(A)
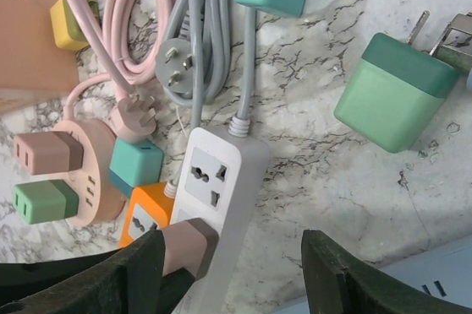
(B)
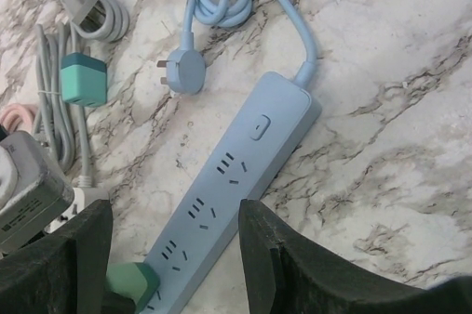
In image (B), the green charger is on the left.
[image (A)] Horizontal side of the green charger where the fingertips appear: left
